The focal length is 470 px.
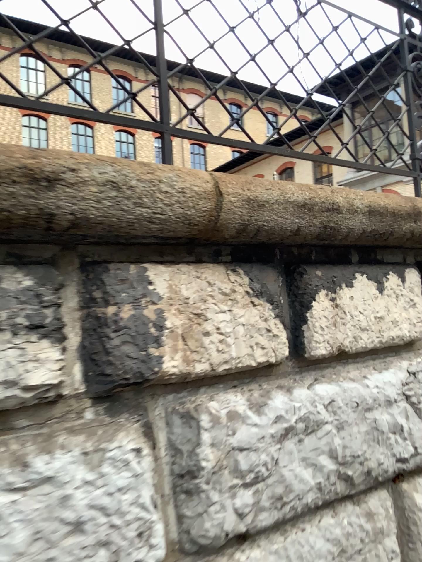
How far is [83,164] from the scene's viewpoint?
1.04 metres

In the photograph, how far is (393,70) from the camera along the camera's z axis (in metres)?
2.14

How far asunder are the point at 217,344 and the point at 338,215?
0.59 metres

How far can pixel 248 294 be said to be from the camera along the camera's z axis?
4.74ft

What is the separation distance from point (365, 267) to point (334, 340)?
342 millimetres

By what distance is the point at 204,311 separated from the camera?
4.37 feet

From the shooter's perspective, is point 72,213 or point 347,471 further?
point 347,471

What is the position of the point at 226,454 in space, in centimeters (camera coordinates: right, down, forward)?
(5, 50, 129)

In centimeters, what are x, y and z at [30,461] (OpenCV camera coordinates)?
(-39, 41, 101)

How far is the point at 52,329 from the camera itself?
1094 millimetres

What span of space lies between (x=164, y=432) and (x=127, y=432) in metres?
0.15

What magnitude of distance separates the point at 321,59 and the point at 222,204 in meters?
1.02

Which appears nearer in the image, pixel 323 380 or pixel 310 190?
pixel 310 190

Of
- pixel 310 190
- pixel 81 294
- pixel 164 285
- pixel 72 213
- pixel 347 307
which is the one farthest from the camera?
pixel 347 307

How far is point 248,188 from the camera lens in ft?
4.25

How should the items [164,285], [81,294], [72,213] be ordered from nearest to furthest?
[72,213] → [81,294] → [164,285]

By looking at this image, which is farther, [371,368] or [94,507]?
[371,368]

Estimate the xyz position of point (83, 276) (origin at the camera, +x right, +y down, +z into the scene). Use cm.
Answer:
(-32, 0, 119)

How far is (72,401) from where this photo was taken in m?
1.18

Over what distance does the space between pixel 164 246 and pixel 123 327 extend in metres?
0.29

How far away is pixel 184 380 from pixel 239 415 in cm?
19

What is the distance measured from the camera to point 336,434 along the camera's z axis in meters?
1.52

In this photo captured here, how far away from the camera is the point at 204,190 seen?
1229 millimetres
